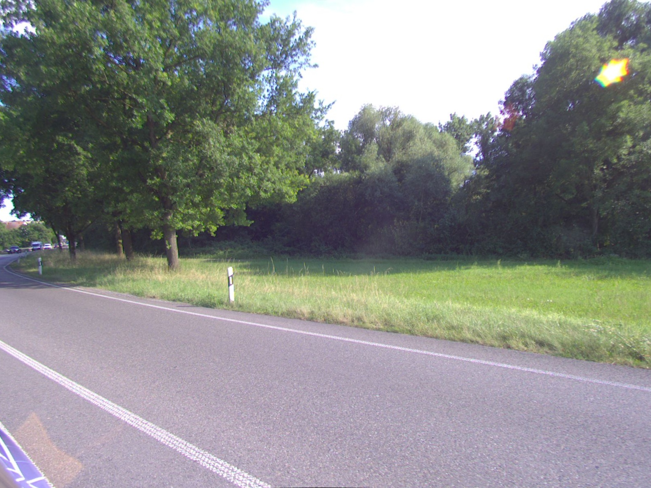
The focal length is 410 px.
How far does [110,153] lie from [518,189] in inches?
1119

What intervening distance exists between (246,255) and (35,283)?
77.4 ft

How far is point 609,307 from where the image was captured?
11.3 metres

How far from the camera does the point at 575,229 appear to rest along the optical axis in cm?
3137

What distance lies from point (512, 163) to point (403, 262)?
1167 centimetres

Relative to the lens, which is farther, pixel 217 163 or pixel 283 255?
pixel 283 255

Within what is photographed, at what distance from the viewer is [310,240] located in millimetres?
40112

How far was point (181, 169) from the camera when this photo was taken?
659 inches

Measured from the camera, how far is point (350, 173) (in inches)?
1805

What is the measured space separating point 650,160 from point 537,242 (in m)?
8.06

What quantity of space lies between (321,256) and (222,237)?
19.0 metres

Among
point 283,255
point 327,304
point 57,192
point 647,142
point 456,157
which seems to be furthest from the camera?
point 456,157

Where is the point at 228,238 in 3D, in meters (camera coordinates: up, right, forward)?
(0.69, -13.45, 56.12)

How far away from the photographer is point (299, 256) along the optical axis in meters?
37.7

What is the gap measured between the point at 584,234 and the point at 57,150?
33.8 metres

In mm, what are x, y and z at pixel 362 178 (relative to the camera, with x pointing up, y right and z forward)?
(5457, 3164, 34660)

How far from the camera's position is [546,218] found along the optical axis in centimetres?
2911

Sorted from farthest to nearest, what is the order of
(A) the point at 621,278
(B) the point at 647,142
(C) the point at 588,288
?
(B) the point at 647,142
(A) the point at 621,278
(C) the point at 588,288

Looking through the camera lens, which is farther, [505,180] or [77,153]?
[505,180]

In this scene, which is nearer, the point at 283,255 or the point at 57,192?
the point at 57,192

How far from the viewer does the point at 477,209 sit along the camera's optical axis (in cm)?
3164

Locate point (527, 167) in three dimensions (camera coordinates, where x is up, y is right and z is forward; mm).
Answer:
(5356, 14570, 29374)

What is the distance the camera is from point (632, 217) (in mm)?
27275
